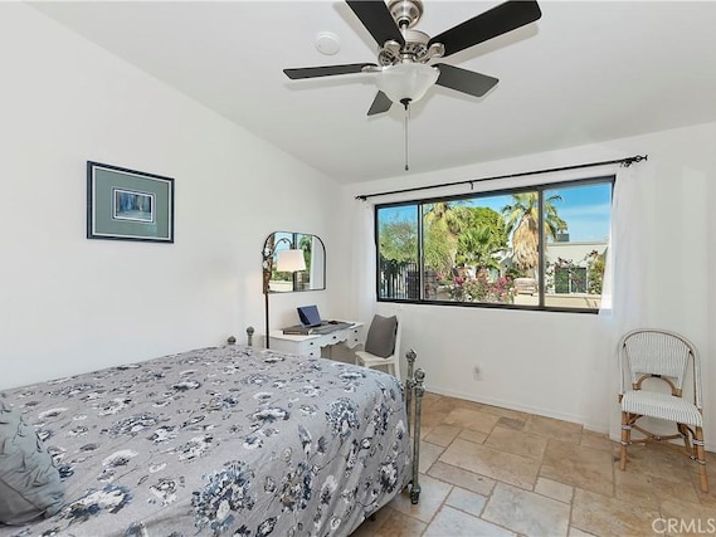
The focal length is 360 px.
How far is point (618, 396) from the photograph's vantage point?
2.62 metres

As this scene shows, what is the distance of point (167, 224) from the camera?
2.61m

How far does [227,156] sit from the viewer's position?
3017 mm

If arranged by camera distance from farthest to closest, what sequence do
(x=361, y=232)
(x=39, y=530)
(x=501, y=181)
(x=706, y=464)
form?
(x=361, y=232) > (x=501, y=181) > (x=706, y=464) > (x=39, y=530)

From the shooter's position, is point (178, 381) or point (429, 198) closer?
point (178, 381)

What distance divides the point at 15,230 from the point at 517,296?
3.59m

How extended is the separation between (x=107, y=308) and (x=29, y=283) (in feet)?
1.35

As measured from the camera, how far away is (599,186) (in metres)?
2.95

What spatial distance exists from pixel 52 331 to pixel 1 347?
214 millimetres

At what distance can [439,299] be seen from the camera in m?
3.73

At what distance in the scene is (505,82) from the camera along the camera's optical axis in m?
2.22

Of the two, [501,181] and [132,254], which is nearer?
[132,254]

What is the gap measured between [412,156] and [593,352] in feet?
7.32

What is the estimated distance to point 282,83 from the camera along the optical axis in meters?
2.46

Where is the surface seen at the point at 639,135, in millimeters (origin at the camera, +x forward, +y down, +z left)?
(2666, -991, -2093)

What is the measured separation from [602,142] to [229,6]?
2.76m

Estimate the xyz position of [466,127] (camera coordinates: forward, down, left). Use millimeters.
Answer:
(2757, -1080, -829)

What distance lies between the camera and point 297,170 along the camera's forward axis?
12.1 ft

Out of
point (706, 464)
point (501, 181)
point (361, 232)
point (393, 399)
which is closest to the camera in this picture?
point (393, 399)

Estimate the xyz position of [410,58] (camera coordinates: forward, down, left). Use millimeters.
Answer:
(1485, -866, -218)

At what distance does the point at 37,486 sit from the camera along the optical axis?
0.90m

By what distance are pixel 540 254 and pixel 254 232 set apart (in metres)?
2.55

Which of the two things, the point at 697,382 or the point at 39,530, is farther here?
the point at 697,382
